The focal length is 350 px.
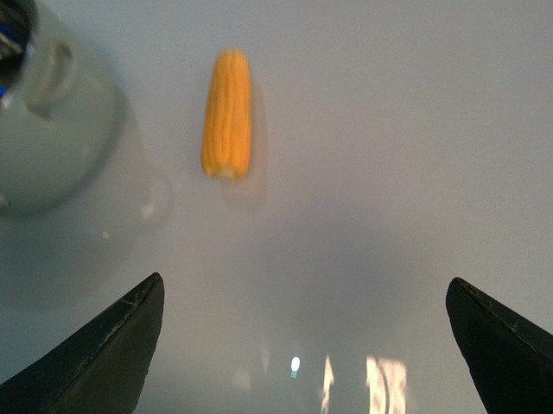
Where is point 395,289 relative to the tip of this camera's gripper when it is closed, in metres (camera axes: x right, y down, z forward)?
(0.108, 0.055, 0.237)

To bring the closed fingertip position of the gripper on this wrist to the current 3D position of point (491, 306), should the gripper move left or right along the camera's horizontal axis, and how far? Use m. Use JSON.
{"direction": "right", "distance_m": 0.044}

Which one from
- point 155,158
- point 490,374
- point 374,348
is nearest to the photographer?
point 490,374

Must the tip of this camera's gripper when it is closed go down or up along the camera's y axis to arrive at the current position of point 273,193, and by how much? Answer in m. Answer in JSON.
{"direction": "up", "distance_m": 0.042}

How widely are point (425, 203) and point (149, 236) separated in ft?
1.00

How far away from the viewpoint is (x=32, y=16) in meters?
0.32

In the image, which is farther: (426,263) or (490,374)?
(426,263)

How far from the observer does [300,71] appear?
413 millimetres

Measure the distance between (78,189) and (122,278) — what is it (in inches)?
5.16

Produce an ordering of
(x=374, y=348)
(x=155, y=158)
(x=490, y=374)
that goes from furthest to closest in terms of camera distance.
(x=155, y=158) > (x=374, y=348) > (x=490, y=374)

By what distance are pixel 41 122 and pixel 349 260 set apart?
0.33m

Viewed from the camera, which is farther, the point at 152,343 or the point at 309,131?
the point at 309,131

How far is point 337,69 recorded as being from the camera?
0.41 metres

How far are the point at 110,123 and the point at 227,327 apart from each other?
0.897 ft

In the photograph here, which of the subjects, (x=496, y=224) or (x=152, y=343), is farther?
(x=496, y=224)

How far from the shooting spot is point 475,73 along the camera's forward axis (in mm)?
386

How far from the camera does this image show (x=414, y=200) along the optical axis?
35.8 cm

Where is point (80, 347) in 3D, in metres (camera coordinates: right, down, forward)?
(-0.040, 0.028, 0.069)

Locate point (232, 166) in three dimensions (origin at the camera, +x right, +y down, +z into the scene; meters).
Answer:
(-0.046, -0.047, 0.363)

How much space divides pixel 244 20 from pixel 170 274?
1.111 feet

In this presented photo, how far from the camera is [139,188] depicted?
407 mm

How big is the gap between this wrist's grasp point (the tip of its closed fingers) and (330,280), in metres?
0.26

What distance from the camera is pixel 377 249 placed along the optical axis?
35.0 cm

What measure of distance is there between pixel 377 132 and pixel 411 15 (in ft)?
0.56

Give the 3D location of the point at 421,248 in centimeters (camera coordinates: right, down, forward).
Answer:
(14.4, 3.8, 34.3)

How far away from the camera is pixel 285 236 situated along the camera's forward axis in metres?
0.37

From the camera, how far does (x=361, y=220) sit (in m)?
0.36
